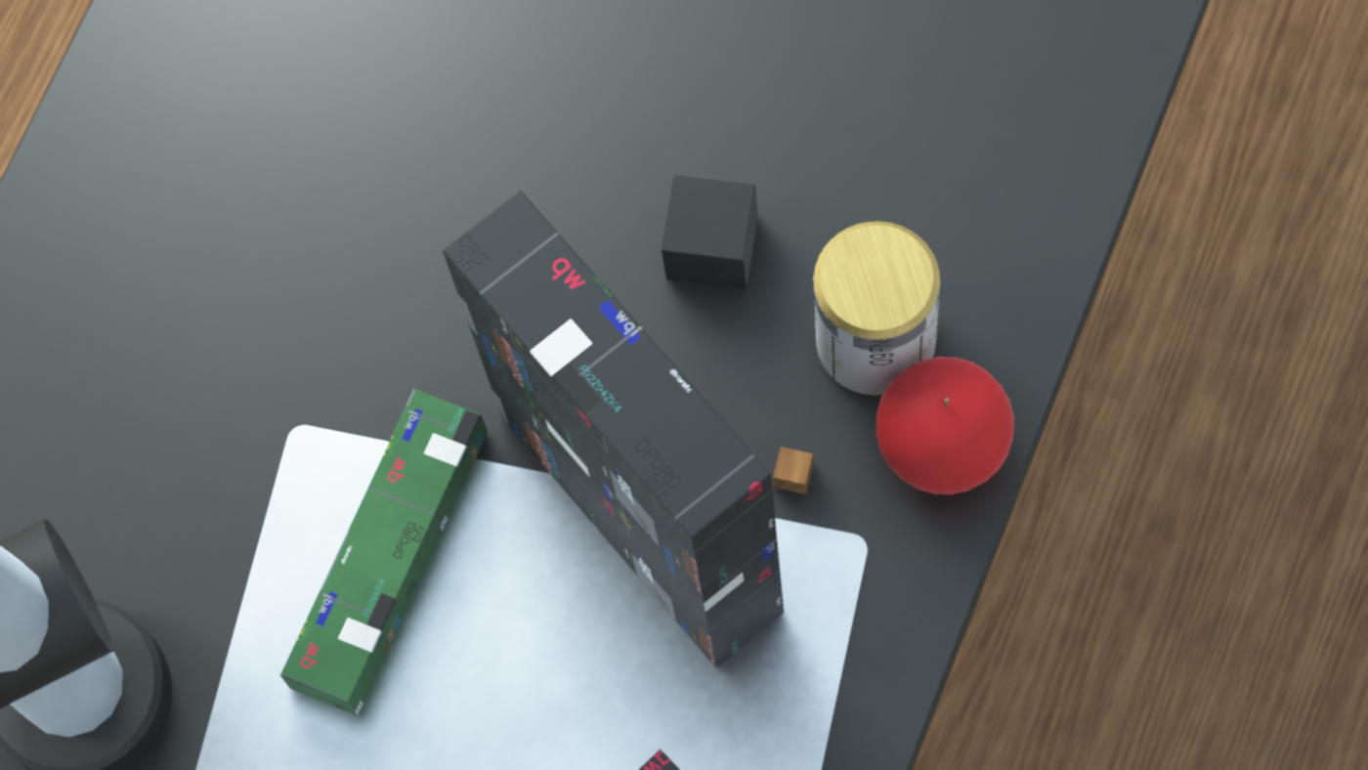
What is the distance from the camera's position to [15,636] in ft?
5.167

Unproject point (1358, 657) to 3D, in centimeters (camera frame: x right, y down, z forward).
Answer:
(57.3, 23.1, 258.2)

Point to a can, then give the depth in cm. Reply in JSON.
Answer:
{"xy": [875, 305], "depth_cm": 177.3}

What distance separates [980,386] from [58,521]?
0.573 meters

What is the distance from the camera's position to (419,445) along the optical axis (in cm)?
183.9

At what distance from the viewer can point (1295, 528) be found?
8.601 feet

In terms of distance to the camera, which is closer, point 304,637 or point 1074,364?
point 304,637

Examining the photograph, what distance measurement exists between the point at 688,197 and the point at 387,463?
0.806ft

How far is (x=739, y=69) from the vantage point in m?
1.948

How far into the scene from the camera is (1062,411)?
2667 mm

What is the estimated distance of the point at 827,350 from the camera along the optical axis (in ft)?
6.017

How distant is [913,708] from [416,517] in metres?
0.318

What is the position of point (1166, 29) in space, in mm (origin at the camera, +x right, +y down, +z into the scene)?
(308, -227, 1940)

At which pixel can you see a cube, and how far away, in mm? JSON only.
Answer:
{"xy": [709, 232], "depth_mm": 1858}

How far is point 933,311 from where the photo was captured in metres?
1.785

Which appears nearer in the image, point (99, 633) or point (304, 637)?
point (99, 633)

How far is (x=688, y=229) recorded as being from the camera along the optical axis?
185.9 cm

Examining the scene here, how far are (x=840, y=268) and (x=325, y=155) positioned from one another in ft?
1.208
